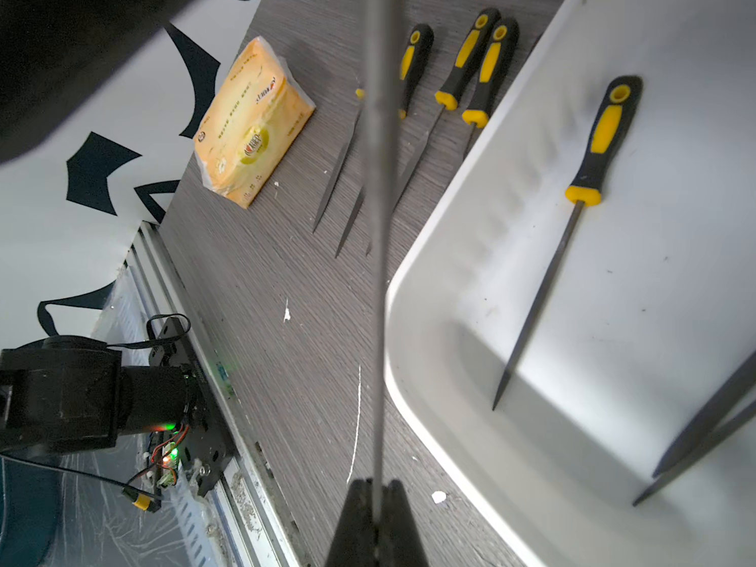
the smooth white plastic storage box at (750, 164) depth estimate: 145 mm
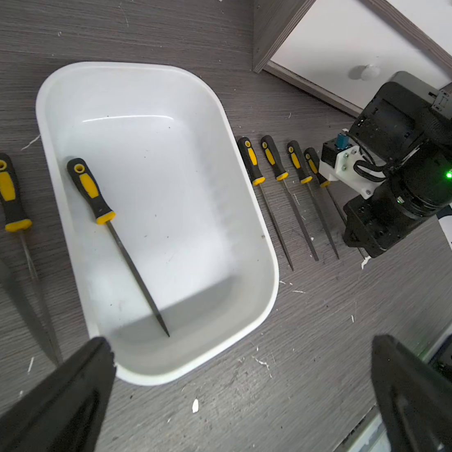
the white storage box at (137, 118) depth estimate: 304 mm
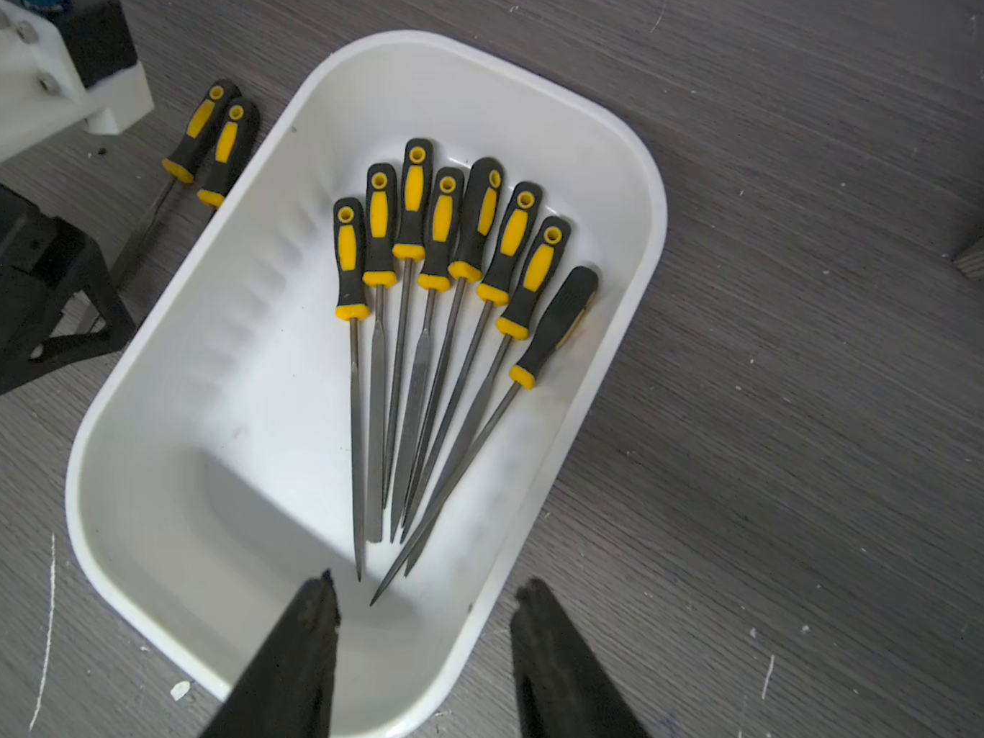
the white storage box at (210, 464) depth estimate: 238 mm
